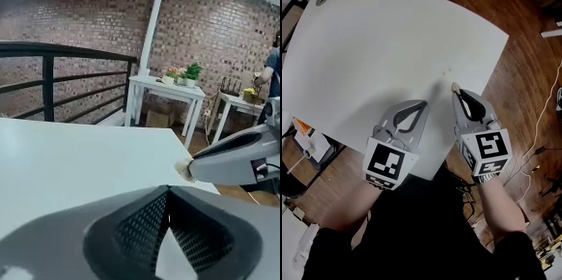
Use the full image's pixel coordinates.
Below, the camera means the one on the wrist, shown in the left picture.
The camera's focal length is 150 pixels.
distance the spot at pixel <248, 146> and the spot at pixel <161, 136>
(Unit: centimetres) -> About 30.8 centimetres.
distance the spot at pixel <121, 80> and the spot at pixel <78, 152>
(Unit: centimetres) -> About 232.3 centimetres.
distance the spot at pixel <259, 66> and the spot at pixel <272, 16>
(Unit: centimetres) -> About 87.0 centimetres.
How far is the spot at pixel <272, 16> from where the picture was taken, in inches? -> About 45.5 inches.
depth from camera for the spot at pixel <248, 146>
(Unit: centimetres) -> About 12.3 centimetres.
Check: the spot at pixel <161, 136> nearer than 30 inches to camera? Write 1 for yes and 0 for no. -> 1
